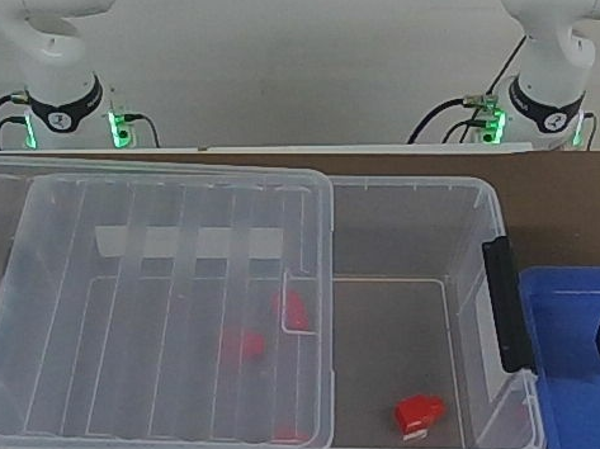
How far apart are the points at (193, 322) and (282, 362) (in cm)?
10.8
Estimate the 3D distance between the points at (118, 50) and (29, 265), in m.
1.09
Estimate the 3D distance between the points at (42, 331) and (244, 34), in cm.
115.2
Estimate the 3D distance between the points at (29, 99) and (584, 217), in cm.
90.6
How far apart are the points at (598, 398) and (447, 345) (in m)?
0.20
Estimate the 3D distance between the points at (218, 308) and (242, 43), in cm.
113.0
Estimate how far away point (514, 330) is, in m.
0.85
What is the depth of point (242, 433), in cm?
76.9
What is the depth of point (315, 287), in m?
0.88
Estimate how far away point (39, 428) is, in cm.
76.2
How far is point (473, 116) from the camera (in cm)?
143.8
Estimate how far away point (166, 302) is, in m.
0.86
